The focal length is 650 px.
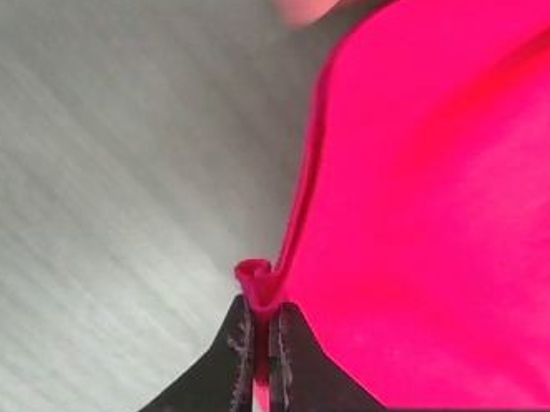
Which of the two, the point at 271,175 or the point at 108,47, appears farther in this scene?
the point at 271,175

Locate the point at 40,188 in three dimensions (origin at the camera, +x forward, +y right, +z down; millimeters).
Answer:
(210, -75, -5)

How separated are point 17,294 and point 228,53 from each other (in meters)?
0.11

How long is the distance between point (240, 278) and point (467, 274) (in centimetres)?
13.4

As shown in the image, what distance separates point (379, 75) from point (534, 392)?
163 mm

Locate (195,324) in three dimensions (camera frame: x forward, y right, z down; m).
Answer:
(0.238, -0.029, 0.044)

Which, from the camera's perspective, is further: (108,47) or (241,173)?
(241,173)

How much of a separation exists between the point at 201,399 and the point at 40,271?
0.486 feet

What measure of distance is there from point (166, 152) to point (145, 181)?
12 mm

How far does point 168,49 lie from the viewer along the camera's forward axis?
8.06 inches

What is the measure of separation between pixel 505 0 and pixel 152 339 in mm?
166

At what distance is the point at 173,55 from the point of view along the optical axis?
20.6 centimetres

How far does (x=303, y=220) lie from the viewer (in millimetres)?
223

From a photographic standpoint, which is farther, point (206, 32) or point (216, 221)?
point (216, 221)

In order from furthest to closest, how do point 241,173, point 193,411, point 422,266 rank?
point 422,266 > point 241,173 > point 193,411

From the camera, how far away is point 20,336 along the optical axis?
225mm

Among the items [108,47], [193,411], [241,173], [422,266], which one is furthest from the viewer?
[422,266]

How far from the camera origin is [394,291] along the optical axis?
24.7 centimetres

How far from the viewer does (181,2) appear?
0.20 metres

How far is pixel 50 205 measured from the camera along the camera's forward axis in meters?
0.21

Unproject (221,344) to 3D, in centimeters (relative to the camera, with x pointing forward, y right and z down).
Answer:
(11.3, -0.9, 2.4)

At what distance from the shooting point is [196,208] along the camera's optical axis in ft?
0.73

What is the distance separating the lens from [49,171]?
209 mm
